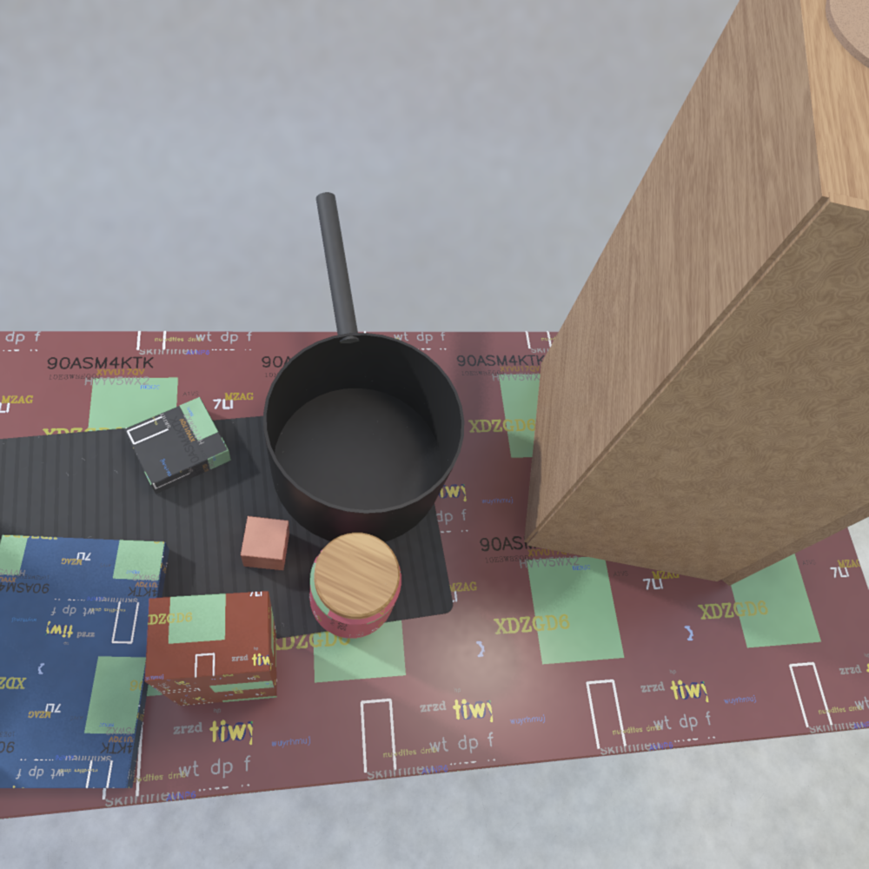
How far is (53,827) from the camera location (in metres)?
1.354

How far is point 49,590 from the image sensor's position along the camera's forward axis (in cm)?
72.7

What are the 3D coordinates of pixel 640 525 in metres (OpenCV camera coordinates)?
(0.203, 0.089, 0.748)

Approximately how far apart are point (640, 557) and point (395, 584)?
28.8 cm

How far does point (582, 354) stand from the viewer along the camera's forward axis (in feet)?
2.475

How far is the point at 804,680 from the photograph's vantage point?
83.1cm

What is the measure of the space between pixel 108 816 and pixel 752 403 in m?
1.374

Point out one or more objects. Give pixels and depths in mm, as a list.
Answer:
- box (177, 445): 805 mm

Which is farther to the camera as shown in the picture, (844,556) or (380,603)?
(844,556)

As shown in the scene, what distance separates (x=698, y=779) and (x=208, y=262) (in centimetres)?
137.7

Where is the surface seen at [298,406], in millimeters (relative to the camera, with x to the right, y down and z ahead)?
(-155, -32, 865)

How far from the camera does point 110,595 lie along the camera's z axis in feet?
2.406

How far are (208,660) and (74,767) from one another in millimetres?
207

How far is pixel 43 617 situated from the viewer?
71.6cm

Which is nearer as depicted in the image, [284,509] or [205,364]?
[284,509]

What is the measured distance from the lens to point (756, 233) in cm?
42.1

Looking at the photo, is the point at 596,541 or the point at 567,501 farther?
the point at 596,541

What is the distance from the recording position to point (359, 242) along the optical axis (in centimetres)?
119.5
